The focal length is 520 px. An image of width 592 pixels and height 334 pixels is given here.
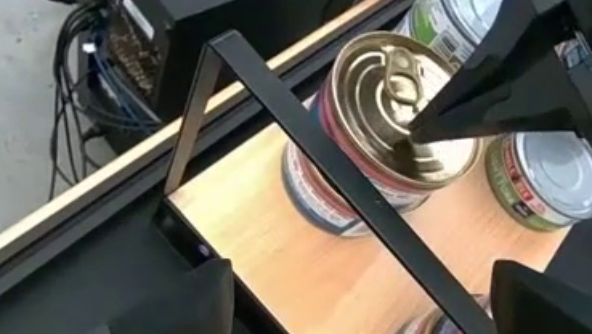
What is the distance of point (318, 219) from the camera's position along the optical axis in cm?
29.2

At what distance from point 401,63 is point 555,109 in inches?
3.34

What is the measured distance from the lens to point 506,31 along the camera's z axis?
0.698 ft

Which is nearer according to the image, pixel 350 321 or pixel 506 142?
pixel 350 321

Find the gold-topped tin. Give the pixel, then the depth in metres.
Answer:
(382, 74), 0.256 metres

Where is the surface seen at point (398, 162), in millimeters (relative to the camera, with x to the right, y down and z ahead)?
(47, -2, 238)

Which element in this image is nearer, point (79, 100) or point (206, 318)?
point (206, 318)

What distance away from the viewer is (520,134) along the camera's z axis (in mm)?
358

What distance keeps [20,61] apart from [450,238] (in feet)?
3.79

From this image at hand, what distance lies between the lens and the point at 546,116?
0.20 metres

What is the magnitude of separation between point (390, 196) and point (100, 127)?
92.9cm

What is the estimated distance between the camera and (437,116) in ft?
0.77

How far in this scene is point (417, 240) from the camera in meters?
0.16

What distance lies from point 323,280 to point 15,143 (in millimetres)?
1025

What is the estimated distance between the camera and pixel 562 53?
21.0 cm

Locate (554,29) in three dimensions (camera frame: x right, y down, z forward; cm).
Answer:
(10.3, -5.5, 20.7)

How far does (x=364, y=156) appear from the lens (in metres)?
0.23

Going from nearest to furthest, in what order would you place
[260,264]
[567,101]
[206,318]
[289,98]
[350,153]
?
[206,318], [289,98], [567,101], [350,153], [260,264]
